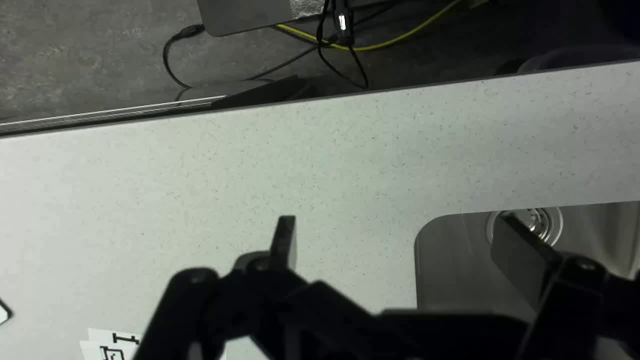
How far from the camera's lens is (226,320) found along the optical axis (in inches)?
4.43

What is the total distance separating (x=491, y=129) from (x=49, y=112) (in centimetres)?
166.0

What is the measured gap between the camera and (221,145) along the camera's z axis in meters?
0.445

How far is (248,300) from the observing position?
0.370 ft

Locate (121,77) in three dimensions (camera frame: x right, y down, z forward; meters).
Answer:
(-0.748, -0.387, 1.373)

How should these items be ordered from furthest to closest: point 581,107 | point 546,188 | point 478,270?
point 478,270 → point 546,188 → point 581,107

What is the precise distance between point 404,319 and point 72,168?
0.521 meters

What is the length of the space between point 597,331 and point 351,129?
35.2 centimetres

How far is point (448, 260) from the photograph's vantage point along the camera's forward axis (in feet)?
2.044

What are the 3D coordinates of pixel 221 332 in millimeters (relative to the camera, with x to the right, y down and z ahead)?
(-30, 46, 112)

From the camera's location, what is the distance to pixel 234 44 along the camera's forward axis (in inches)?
50.66

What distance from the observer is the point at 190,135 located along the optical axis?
0.446m

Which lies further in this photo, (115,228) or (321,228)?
(115,228)

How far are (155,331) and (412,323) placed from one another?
63 mm

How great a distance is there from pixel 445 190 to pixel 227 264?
0.300 metres

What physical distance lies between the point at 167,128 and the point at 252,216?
149mm

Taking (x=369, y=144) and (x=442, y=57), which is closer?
(x=369, y=144)

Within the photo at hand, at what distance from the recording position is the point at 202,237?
0.490m

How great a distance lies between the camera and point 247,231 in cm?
47.9

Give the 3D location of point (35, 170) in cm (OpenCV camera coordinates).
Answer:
(-37.9, -1.4, 48.7)

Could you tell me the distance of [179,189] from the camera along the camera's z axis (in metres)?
0.471

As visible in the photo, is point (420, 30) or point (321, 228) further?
point (420, 30)

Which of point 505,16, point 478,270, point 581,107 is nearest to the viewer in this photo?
point 581,107
